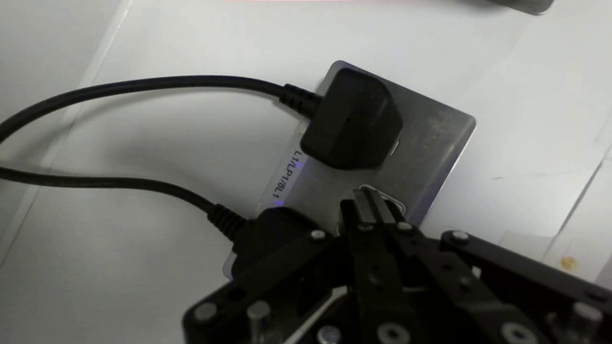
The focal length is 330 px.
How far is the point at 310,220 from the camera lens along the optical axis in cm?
18.8

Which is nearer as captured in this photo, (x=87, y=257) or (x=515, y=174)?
(x=515, y=174)

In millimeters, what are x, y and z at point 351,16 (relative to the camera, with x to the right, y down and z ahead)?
(30, -92, 193)

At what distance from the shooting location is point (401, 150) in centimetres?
17.7

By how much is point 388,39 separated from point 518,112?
78mm

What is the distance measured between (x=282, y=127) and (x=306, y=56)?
0.149 feet

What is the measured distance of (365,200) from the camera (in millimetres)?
151

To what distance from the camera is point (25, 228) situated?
0.249 meters

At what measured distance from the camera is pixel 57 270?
24.0 centimetres

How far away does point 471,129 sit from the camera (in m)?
0.170

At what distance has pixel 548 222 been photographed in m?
0.159

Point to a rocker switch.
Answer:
(389, 198)

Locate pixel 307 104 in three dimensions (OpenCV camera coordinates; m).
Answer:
(0.003, -0.037, 0.178)

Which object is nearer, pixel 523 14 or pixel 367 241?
pixel 367 241

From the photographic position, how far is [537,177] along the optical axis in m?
0.161

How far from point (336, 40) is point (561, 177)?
0.138 metres

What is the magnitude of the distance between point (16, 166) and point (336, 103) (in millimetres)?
226

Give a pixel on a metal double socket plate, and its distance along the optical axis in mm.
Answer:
[432,138], 173 mm

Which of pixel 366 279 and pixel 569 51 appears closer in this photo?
pixel 366 279
